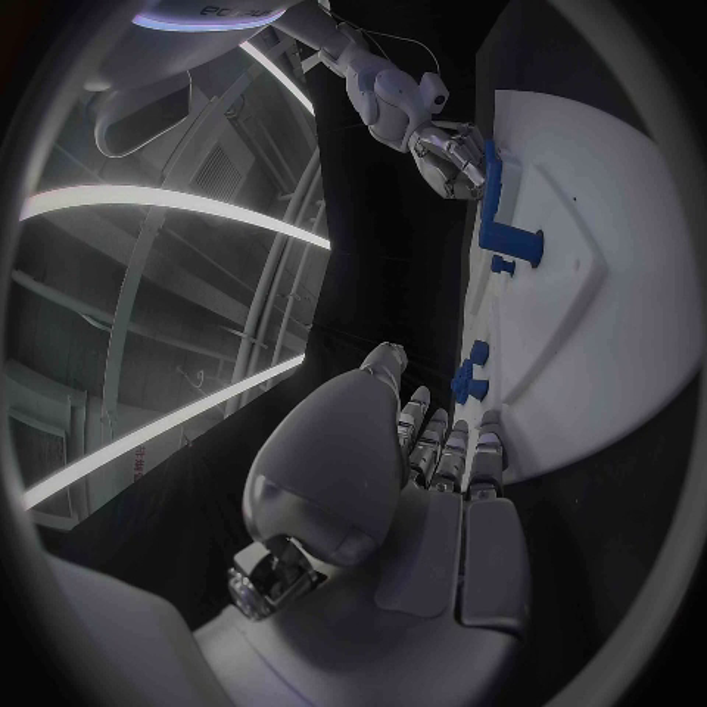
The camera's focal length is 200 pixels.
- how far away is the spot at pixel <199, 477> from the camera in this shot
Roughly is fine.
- 68cm.
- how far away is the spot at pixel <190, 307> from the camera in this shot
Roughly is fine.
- 193cm.
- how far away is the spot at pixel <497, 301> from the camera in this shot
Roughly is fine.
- 17cm.
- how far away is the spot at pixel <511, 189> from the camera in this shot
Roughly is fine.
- 12cm.
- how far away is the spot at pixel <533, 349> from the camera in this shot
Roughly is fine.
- 8cm.
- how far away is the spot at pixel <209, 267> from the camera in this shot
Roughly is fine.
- 207cm.
